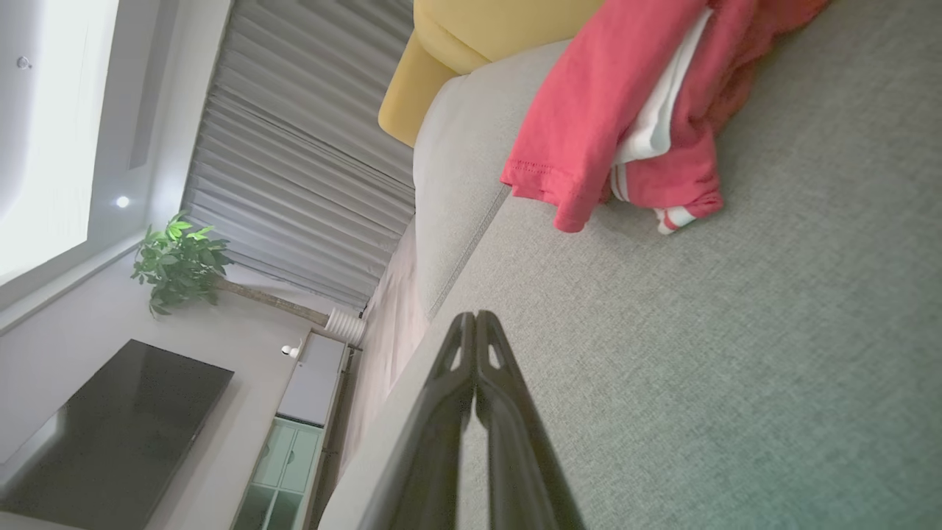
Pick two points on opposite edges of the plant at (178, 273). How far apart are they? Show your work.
Actual size ≈ 77.7 cm
Edge pixels: (162, 314), (196, 229)
Size in the image = √((196 - 162)² + (314 - 229)²) = 92 px
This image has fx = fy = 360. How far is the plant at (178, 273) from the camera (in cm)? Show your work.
Distance from the camera = focal length · actual size / size in the image = 360 · 77.7 / 92 = 304.0 cm
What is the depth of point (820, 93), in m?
0.136
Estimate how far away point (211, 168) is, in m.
3.381
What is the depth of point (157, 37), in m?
2.491
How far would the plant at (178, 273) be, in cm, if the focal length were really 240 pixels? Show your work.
Distance from the camera = focal length · actual size / size in the image = 240 · 77.7 / 92 = 202.7 cm
